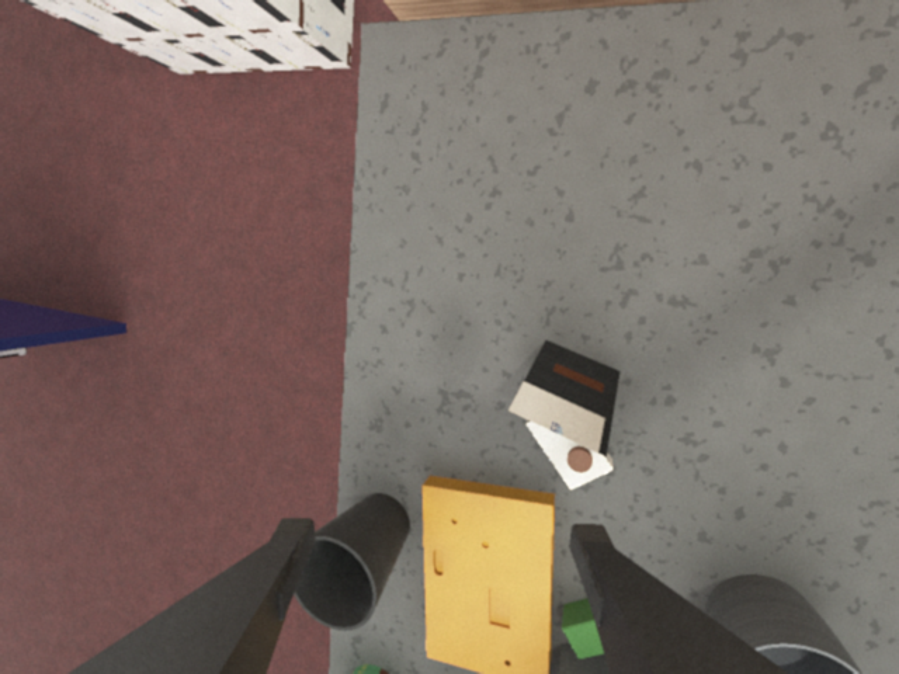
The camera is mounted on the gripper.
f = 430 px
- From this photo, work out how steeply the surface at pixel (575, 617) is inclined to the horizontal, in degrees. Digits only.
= 89
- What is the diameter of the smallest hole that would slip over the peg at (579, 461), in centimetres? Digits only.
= 1.9
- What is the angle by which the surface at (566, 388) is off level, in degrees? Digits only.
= 74
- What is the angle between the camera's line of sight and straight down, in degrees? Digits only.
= 21
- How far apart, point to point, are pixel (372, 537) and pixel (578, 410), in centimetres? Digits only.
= 20.2
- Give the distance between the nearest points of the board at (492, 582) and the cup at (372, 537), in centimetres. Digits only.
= 1.9
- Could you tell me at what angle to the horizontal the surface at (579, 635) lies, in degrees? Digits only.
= 0
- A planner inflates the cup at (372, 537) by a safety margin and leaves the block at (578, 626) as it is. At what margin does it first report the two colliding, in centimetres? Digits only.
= 14.8
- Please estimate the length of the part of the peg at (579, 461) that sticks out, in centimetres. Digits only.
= 0.7
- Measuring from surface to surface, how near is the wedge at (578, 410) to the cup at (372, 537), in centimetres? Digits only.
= 17.4
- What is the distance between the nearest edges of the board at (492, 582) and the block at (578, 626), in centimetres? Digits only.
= 1.0
